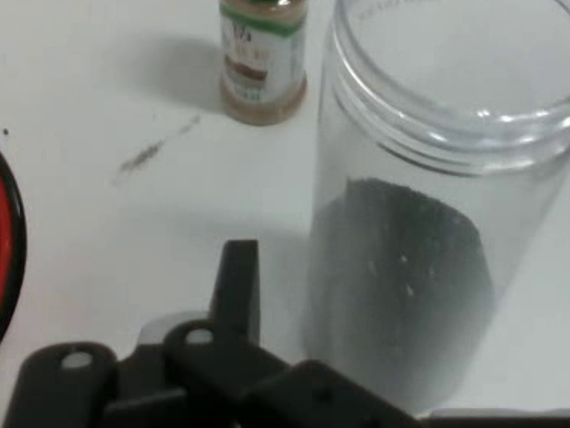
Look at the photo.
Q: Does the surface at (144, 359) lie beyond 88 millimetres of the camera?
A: Yep.
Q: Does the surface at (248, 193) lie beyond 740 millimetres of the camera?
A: Nope.
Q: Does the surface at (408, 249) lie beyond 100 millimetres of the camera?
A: Yep.
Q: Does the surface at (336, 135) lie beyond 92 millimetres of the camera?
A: Yep.
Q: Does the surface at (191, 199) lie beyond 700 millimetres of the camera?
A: Nope.
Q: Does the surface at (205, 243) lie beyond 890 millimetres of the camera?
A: Nope.
